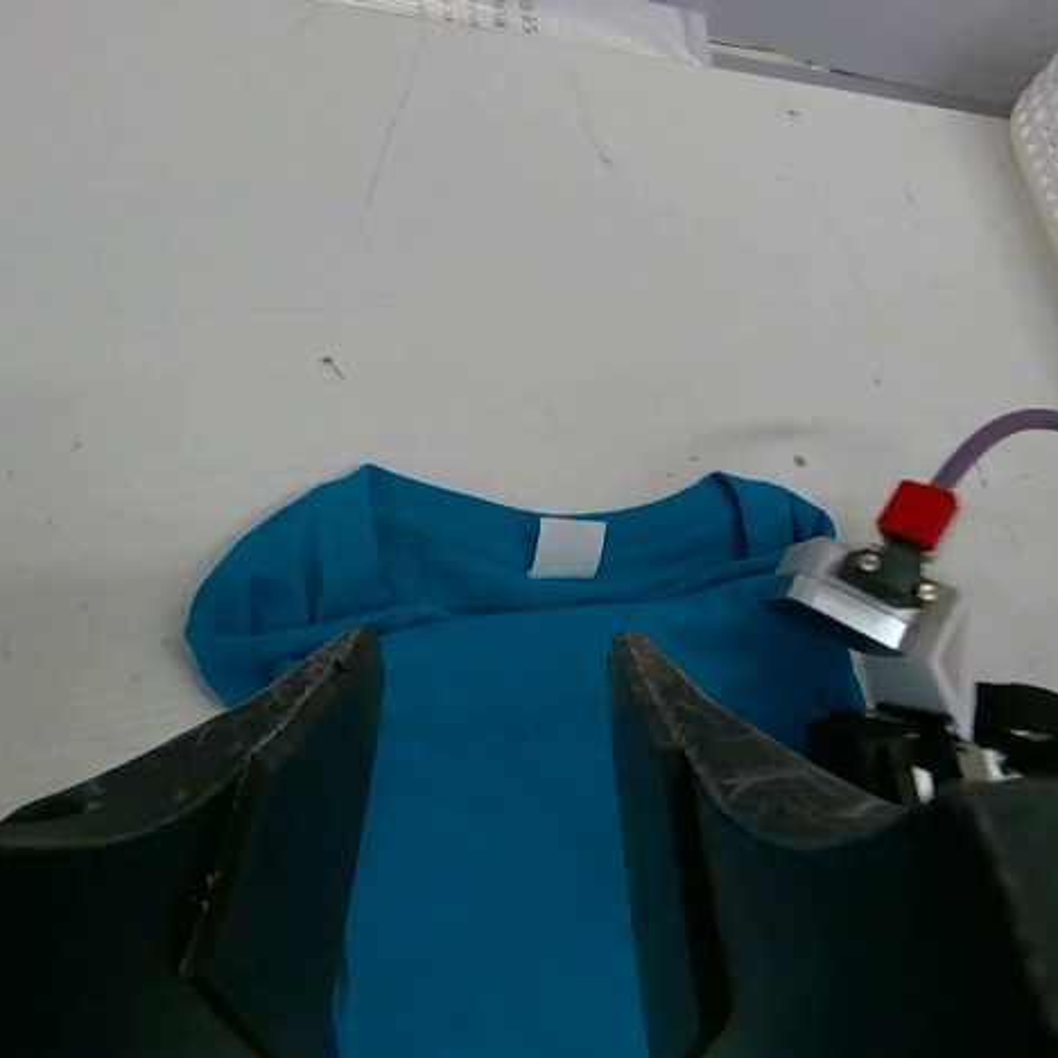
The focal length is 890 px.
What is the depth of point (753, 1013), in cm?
6.4
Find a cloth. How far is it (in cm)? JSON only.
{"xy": [487, 948], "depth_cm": 25.2}
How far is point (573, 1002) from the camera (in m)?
0.258
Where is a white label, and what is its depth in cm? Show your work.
Pixel: (568, 548)
Opposite edges: (536, 547), (599, 551)
Apparent span = √((599 - 536)² + (551 - 547)²) = 63 px
Physical span ≈ 2.4 cm
Distance = focal length · physical span / apparent span = 890 · 2.4 / 63 = 33.9 cm
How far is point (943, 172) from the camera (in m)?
0.499
